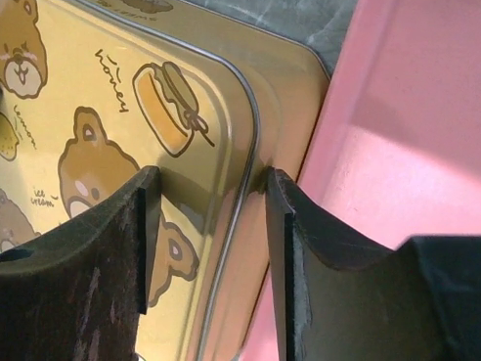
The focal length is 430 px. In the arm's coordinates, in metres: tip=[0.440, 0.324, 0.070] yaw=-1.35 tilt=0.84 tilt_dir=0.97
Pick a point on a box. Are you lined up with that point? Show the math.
Box: at (146, 82)
Spot straight below the gripper: (216, 177)
Gap right in the image ≈ -0.021 m
Gap up in the image ≈ 0.032 m
Image right, in the arm's axes = (cos(yaw), sin(yaw)) = (cos(-1.35), sin(-1.35)) = (0.219, -0.976)
Image up, in the arm's axes = (-sin(yaw), cos(yaw)) = (0.976, 0.219)
Move = gap right * image right + gap up * image up = -0.021 * (0.219, -0.976) + 0.032 * (0.976, 0.219) = (0.027, 0.028) m
Goal = tip + move = (0.440, 0.324) + (0.027, 0.028) = (0.467, 0.352) m
Length of the move = sqrt(0.027^2 + 0.028^2) = 0.039 m
Lined up (within 0.02 m)? 0.039 >= 0.02, so no
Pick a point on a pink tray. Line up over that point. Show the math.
Pink tray: at (473, 143)
Spot straight below the gripper: (216, 177)
Gap right in the image ≈ 0.070 m
Gap up in the image ≈ 0.012 m
Image right, in the arm's axes = (cos(yaw), sin(yaw)) = (cos(-1.35), sin(-1.35)) = (0.219, -0.976)
Image up, in the arm's axes = (-sin(yaw), cos(yaw)) = (0.976, 0.219)
Move = gap right * image right + gap up * image up = 0.070 * (0.219, -0.976) + 0.012 * (0.976, 0.219) = (0.027, -0.066) m
Goal = tip + move = (0.440, 0.324) + (0.027, -0.066) = (0.467, 0.258) m
Length of the move = sqrt(0.027^2 + (-0.066)^2) = 0.071 m
Lined up before moving (within 0.02 m)? 0.071 >= 0.02, so no
